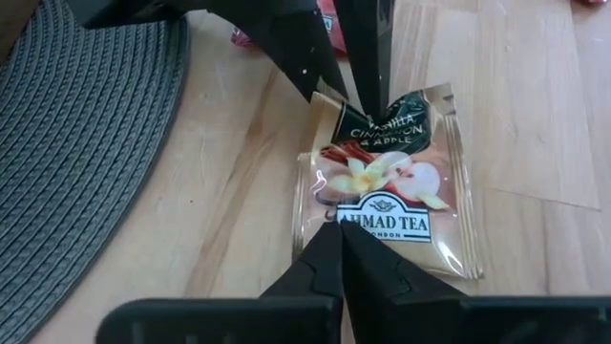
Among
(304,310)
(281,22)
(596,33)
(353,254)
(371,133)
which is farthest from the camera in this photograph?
(596,33)

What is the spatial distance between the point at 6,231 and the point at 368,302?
14.7 centimetres

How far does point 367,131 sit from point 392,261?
0.210ft

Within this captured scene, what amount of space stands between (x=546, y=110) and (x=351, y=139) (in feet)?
0.307

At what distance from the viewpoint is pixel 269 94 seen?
0.150m

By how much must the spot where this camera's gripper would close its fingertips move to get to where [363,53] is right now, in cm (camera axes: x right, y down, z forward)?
(0.9, -6.2, 0.0)

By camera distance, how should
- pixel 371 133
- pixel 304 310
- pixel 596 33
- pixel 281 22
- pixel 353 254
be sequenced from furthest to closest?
1. pixel 596 33
2. pixel 371 133
3. pixel 281 22
4. pixel 353 254
5. pixel 304 310

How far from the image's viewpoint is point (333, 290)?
6.1 cm

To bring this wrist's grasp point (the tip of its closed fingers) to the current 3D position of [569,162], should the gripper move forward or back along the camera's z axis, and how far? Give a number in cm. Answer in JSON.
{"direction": "forward", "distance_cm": 2.1}

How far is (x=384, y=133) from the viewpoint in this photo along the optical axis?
0.125 metres

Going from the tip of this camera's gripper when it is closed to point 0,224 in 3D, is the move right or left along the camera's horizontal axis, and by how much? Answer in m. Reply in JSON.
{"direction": "left", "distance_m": 0.137}

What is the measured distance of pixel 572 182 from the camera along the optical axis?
0.419 ft

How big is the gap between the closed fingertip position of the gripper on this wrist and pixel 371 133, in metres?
0.042

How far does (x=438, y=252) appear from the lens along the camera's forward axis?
0.112 m

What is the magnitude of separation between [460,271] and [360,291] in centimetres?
5.3

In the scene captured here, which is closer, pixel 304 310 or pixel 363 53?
pixel 304 310

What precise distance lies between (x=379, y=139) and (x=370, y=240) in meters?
0.051

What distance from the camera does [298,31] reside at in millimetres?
105

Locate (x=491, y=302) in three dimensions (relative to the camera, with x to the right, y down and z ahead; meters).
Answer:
(0.021, 0.015, 0.036)

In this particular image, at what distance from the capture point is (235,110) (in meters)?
0.147

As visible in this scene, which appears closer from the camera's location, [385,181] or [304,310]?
[304,310]

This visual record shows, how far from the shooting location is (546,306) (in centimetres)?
3.5

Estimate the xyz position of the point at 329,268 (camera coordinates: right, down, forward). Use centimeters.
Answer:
(0.5, 2.1, 7.0)

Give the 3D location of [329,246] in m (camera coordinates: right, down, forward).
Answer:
(0.006, 0.019, 0.083)

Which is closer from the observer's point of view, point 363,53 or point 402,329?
point 402,329

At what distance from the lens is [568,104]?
0.458 ft

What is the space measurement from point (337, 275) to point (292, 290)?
0.012 metres
